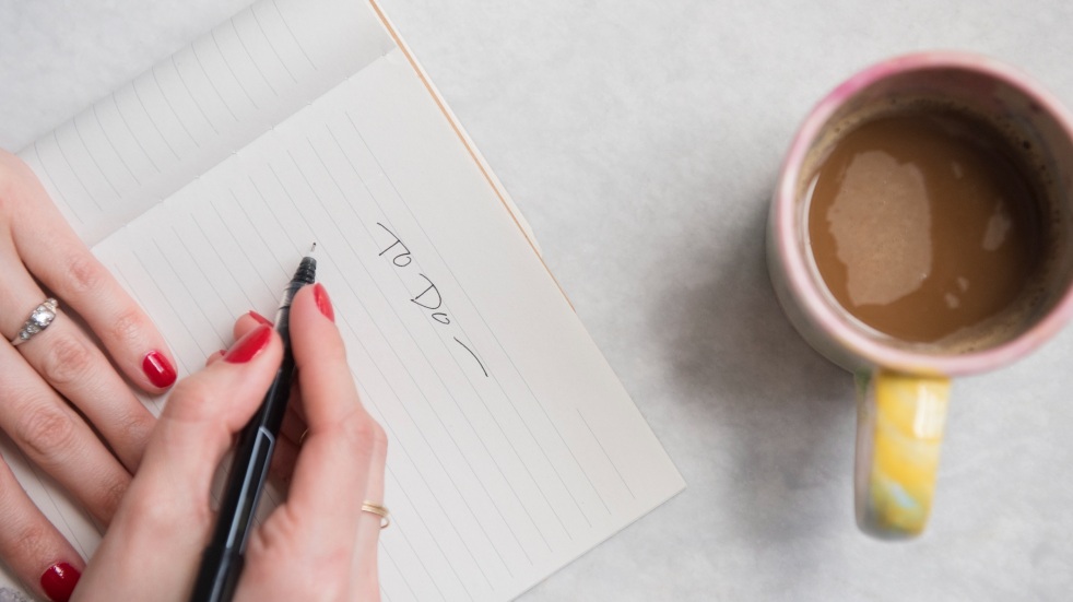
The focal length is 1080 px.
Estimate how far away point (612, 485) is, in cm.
32.3
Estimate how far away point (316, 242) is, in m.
0.325
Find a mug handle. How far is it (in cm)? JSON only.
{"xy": [898, 449], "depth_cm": 25.4}
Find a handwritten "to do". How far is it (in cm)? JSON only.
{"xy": [428, 291], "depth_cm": 32.3}
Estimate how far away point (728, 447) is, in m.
0.327
